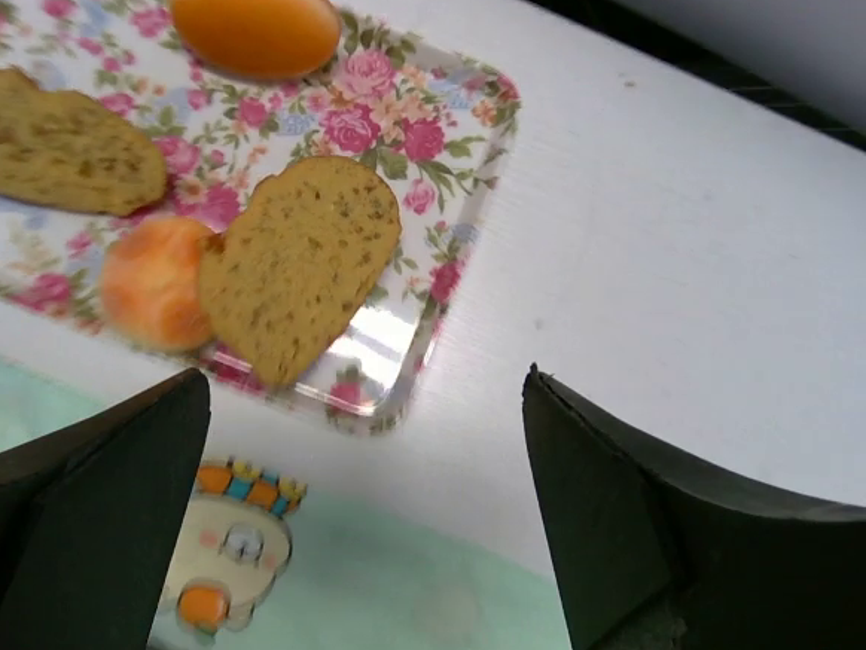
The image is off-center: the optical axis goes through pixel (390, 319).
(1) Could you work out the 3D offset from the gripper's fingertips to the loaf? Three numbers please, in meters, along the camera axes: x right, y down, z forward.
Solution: (-0.158, -0.100, 0.125)
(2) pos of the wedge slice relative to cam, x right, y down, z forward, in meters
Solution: (-0.041, -0.028, 0.272)
